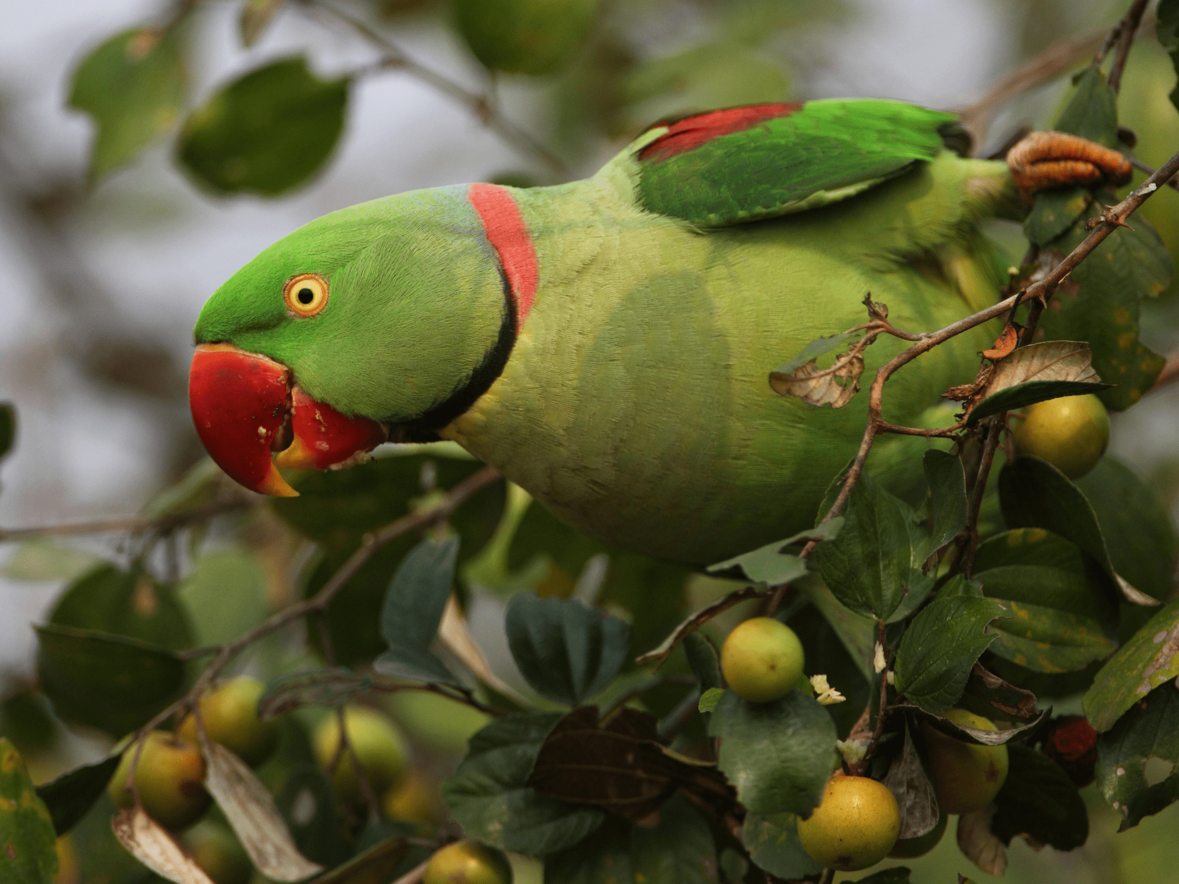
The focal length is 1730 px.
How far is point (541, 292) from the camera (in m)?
0.439
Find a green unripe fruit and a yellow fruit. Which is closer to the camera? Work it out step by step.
Green unripe fruit: pixel (964, 765), depth ≈ 36.8 cm
Yellow fruit: pixel (163, 780), depth ≈ 45.0 cm
Comparison: 36.8 < 45.0
Closer: green unripe fruit
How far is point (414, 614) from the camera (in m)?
0.448
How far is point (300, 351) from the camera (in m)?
0.436
